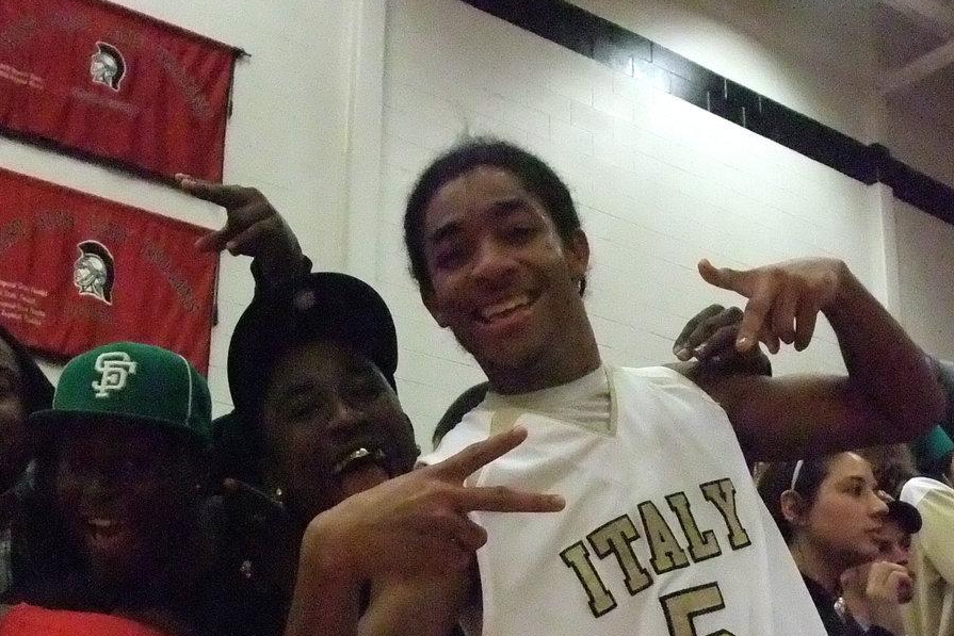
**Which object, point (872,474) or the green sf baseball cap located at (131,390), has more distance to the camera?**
Point (872,474) is more distant.

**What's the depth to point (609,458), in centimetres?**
Somewhere near 169.6 centimetres.

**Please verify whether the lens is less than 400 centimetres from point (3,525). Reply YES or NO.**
YES

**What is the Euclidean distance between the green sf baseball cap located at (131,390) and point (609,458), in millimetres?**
Straight line: 652 millimetres.

